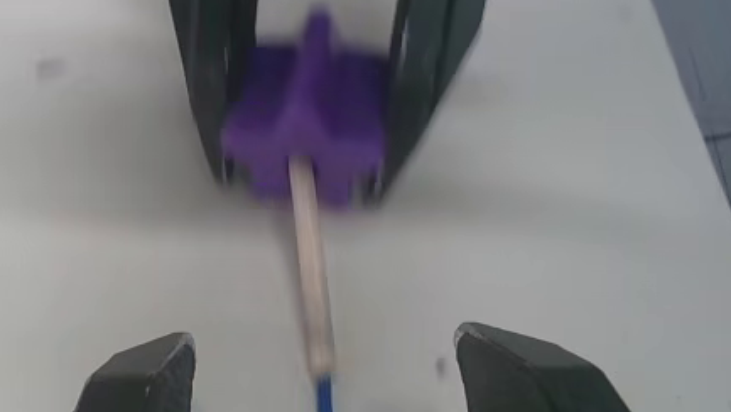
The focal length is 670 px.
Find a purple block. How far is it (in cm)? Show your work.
Location: (313, 97)
Edge pixels: (239, 98), (383, 115)
Size in the image = √((383 − 239)² + (115 − 98)²) = 145 px
Real size ≈ 3.0 cm
Depth = focal length × real size / size in the image = 670 × 3.0 / 145 = 13.9 cm
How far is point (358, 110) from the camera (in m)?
0.138
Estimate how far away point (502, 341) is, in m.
0.086
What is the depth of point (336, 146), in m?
0.134
